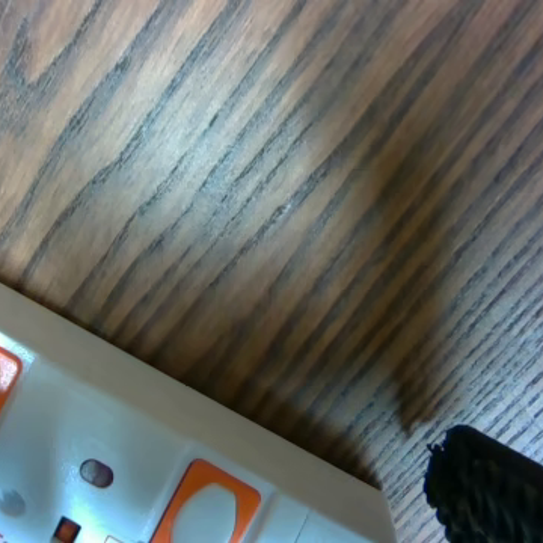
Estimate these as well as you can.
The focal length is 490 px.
Next target the white power strip: what gripper-frame move gets the fingertips there in mm?
Left: 17 mm, down: 2 mm, back: 1 mm
